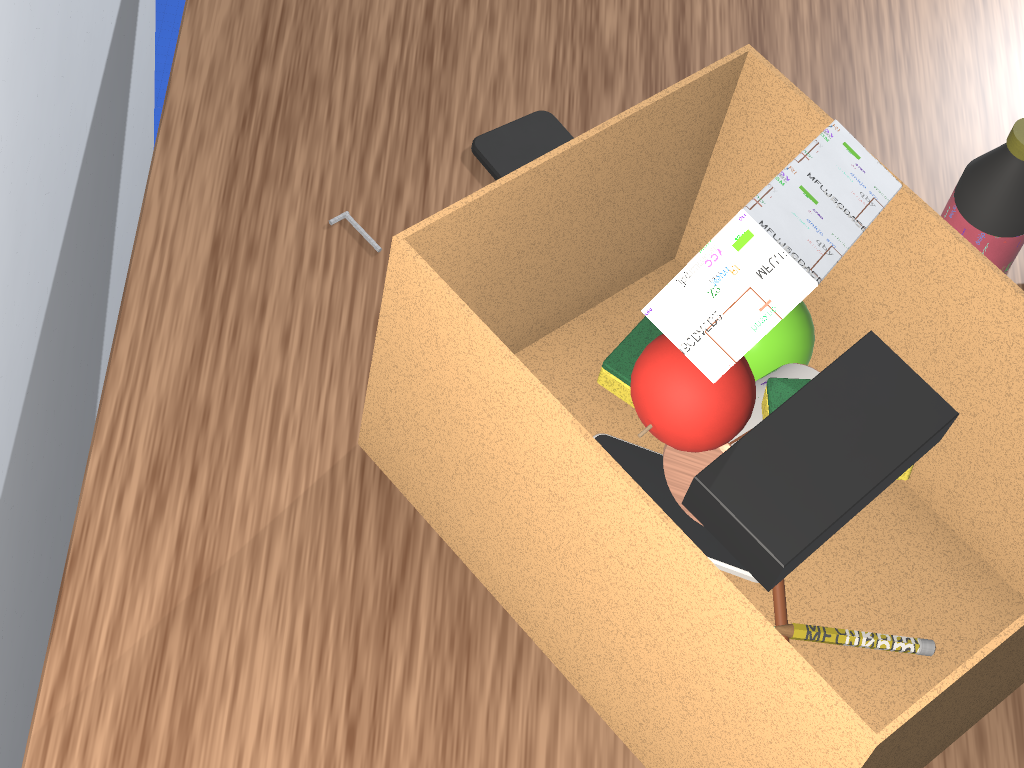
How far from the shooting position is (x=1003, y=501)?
4.257ft

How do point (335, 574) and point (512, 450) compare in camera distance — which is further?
point (335, 574)

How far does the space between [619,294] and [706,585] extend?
16.23 inches

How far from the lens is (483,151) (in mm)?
1481

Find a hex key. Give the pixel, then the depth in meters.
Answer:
(357, 228), 1.425 meters

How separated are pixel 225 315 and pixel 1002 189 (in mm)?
546

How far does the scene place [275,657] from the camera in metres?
1.219

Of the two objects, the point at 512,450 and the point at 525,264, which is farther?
the point at 525,264

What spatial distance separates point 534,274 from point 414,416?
0.141m

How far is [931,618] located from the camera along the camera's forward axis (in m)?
1.308

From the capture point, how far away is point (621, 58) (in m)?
1.574

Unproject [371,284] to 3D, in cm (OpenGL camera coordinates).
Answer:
(-10.1, 7.1, -140.1)

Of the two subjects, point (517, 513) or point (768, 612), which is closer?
point (517, 513)

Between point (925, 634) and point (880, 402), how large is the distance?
0.751 ft

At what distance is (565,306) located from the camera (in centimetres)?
138.1

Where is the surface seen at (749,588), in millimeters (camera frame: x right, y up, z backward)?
(158, -136, -1299)

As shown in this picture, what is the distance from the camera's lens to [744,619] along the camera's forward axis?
1.041 meters

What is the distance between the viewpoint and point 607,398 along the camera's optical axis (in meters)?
1.371
